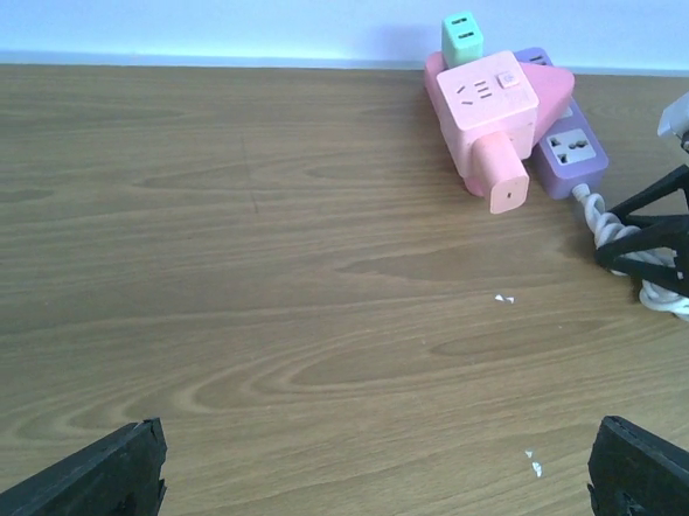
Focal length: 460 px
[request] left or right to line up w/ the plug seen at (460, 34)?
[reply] Right.
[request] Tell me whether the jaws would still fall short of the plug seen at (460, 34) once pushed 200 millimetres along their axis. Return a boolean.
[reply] True
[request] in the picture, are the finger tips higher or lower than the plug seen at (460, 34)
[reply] Lower.
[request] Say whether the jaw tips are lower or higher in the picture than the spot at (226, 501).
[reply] Higher.
